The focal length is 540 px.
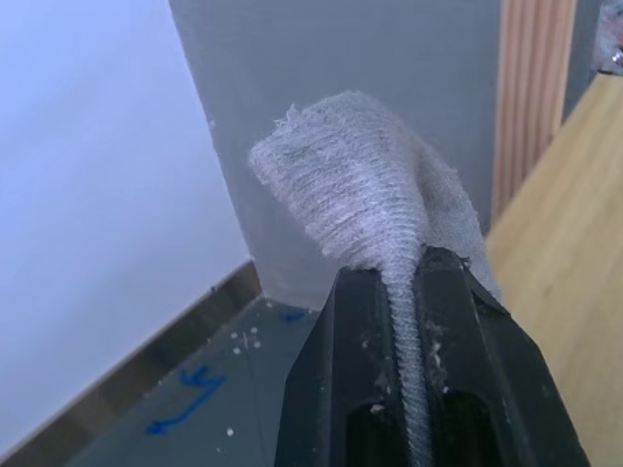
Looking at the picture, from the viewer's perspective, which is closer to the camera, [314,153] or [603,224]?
[314,153]

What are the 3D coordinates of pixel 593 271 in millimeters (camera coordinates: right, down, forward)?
(166, 22, 301)

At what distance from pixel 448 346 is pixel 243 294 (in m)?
1.248

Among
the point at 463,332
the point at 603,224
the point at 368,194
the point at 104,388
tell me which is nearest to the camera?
the point at 463,332

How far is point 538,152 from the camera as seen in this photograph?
1.209ft

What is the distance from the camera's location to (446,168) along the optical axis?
0.121m

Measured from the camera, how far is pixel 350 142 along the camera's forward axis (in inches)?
3.94

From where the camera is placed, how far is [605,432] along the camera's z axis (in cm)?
22.5

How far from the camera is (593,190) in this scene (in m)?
0.360

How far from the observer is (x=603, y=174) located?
1.225 ft

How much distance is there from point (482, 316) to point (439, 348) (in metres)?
0.011

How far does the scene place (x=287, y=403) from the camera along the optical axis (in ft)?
0.225

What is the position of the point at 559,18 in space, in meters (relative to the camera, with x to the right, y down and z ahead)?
(0.153, -0.133, 0.317)

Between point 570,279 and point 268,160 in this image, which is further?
point 570,279

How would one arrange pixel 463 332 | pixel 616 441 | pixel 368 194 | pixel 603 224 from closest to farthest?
pixel 463 332 < pixel 368 194 < pixel 616 441 < pixel 603 224

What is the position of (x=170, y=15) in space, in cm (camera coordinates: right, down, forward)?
(-23.4, -36.4, 92.1)

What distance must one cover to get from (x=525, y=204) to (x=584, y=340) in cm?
11.9

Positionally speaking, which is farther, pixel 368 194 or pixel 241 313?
pixel 241 313

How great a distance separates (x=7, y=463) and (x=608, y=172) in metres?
1.043

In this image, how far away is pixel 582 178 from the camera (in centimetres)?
37.2

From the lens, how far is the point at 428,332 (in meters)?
0.070
